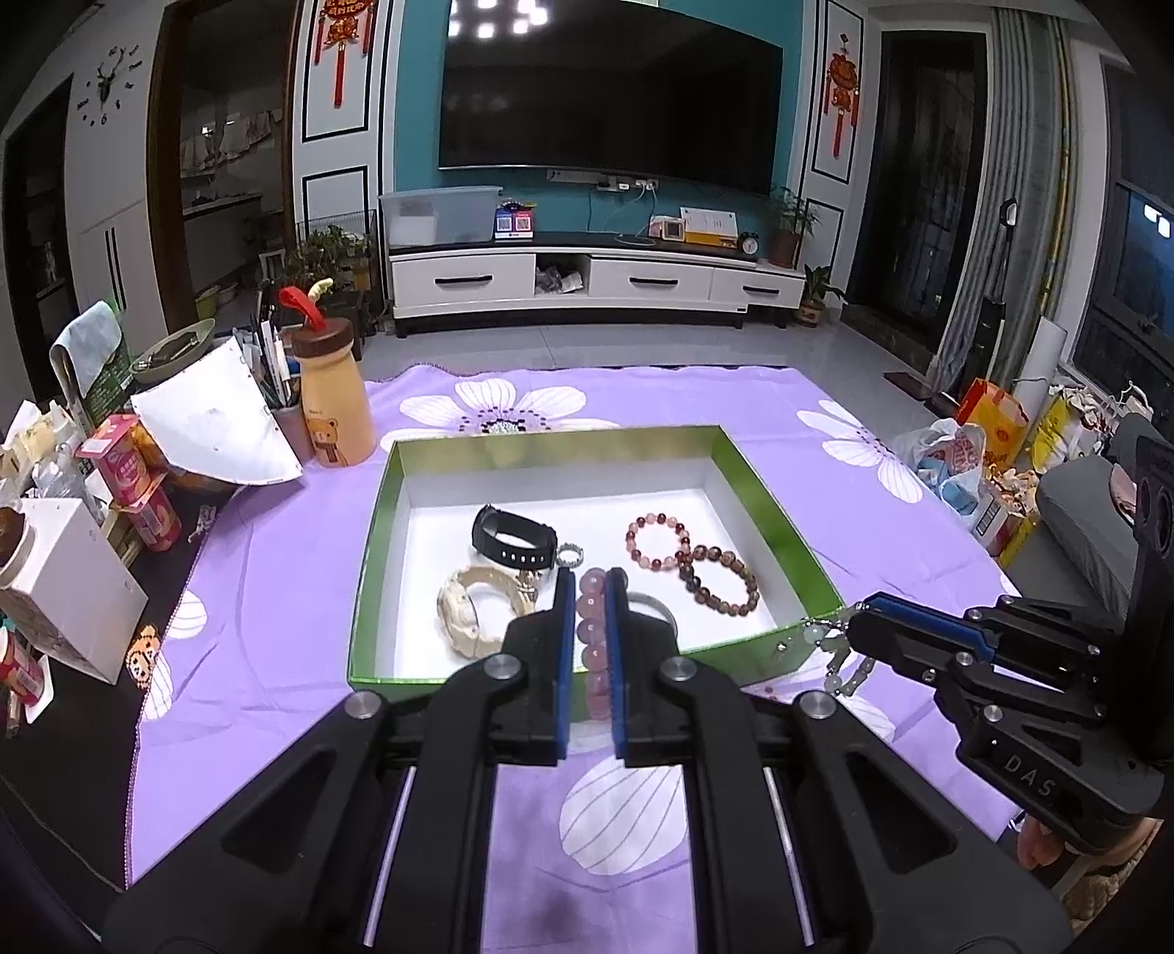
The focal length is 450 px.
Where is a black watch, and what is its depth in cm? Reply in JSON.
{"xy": [491, 521], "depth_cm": 34.1}
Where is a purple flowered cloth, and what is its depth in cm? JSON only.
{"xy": [588, 846], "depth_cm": 17.8}
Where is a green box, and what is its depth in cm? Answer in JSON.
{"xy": [695, 468], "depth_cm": 40.8}
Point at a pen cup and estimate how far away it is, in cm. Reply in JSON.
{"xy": [291, 422], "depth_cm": 38.4}
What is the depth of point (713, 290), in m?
2.02
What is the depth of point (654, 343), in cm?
190.6
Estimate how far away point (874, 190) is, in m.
2.05
